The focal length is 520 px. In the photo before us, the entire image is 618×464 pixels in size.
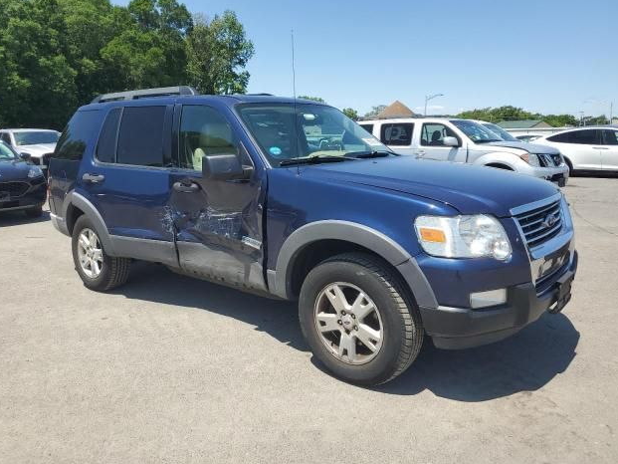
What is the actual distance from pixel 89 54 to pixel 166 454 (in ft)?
140

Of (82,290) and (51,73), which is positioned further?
(51,73)

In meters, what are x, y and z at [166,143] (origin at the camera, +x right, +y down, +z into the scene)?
(-1.19, -0.74, 4.30)

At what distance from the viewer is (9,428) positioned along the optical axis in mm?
2869

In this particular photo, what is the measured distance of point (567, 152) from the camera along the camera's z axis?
52.5ft

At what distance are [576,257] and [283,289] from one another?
2.10m

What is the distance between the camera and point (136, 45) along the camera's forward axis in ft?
137

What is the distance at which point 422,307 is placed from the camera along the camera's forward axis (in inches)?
113

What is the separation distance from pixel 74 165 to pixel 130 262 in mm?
1126

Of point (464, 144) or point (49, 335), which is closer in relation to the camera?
point (49, 335)

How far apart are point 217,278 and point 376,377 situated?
1.57 m

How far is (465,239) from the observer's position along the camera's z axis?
282cm

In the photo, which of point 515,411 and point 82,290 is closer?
point 515,411

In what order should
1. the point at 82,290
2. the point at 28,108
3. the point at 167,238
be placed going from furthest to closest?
the point at 28,108 → the point at 82,290 → the point at 167,238

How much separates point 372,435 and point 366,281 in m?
0.84

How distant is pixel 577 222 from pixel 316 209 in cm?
689

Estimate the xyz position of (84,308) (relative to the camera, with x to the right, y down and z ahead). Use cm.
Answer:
(-209, 71, 477)

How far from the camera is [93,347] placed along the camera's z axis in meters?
3.92

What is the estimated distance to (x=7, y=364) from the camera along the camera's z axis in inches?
143

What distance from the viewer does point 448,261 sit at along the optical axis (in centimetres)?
279

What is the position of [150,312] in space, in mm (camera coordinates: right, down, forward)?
(-1430, 724, 4652)

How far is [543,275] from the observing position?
3106mm

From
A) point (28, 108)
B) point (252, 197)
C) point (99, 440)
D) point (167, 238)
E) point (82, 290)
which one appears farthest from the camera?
point (28, 108)
